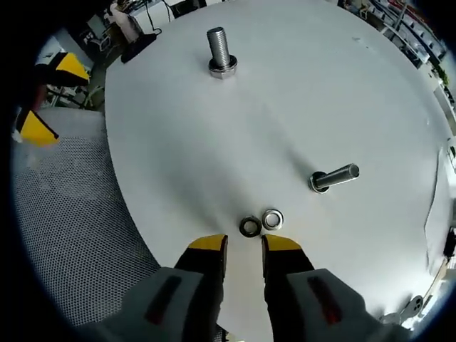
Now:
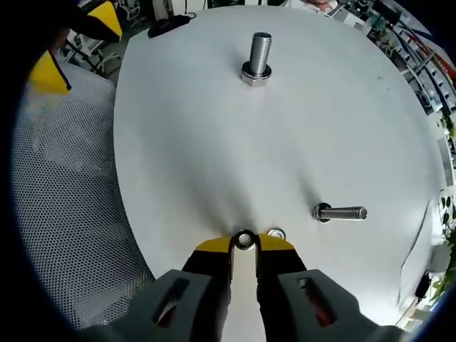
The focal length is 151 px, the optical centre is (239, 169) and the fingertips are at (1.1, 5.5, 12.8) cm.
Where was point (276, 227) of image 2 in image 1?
[272, 208]
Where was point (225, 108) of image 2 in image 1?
[202, 106]
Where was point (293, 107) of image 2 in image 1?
[266, 87]
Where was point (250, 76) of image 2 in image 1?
[218, 70]
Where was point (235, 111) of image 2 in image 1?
[211, 106]
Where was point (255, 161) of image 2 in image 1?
[240, 148]
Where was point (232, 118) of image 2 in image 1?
[210, 114]
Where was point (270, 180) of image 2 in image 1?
[258, 163]
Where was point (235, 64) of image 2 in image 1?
[203, 64]
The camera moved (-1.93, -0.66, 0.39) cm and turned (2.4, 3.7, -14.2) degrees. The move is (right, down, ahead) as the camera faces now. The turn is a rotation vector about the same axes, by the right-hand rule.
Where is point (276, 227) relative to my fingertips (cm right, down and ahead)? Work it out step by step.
Same point in image 1: (272, 208)
Lens distortion: small
Corrected for the turn = (272, 208) rotated by (-2.4, -3.7, 14.2) degrees = (251, 220)
Disparity in x = 251 - 276 = -25 px
Pixels from centre = 251 - 239 = 12 px
Depth = (focal length * move right - pixels from centre * move ahead) / disparity = (151 * (-1.93) - 12 * 0.39) / (-25) = (-291.43 - 4.68) / (-25) = -296.11 / (-25) = 11.8 cm
Right of the camera: about 3.1 cm
Down from the camera: about 4.9 cm
Offset = (right, down, depth) - fingertips = (3.1, 4.9, 11.8) - (1.1, 5.5, 12.8) = (2.0, -0.6, -1.0) cm
Between the fingers? maybe
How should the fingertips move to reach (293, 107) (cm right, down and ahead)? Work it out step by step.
Same point in image 1: (266, 87)
Lens distortion: large, but it mostly cancels out here
Corrected for the turn = (266, 87) rotated by (-2.4, -3.7, 14.2) degrees = (273, 104)
Disparity in x = 273 - 293 = -20 px
Pixels from centre = 273 - 239 = 34 px
Depth = (focal length * move right - pixels from centre * move ahead) / disparity = (151 * (-1.93) - 34 * 0.39) / (-20) = (-291.43 - 13.26) / (-20) = -304.69 / (-20) = 15.2 cm
Right of the camera: about 6.1 cm
Down from the camera: about -6.9 cm
Offset = (right, down, depth) - fingertips = (6.1, -6.9, 15.2) - (1.1, 5.5, 12.8) = (5.0, -12.4, 2.4) cm
Between the fingers? no
